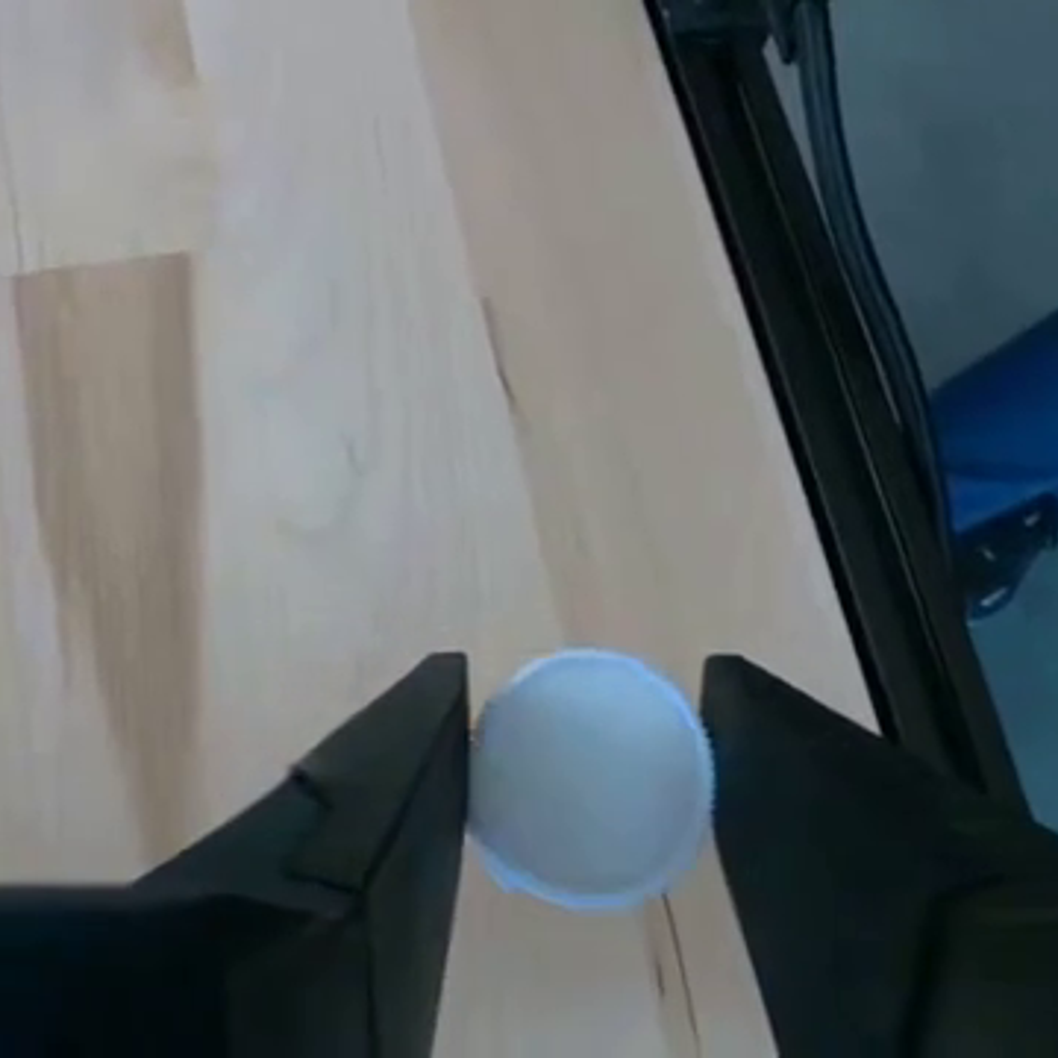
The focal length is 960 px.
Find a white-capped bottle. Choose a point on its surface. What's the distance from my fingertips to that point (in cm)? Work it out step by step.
Where the fingertips would meet: at (602, 703), depth ≈ 11.0 cm
White-capped bottle: at (592, 777), depth ≈ 9.6 cm
Ahead = object depth − fingertip depth = 9.6 − 11.0 = -1.4 cm
Right of the fingertips ≈ -0.2 cm
Down from the fingertips ≈ 0.5 cm
Straight-line distance = √(ahead² + right² + down²) = √((-1.4)² + (-0.2)² + 0.5²) = 1.5 cm
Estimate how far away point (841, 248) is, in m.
0.191
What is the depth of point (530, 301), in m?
0.186
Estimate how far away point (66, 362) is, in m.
0.171
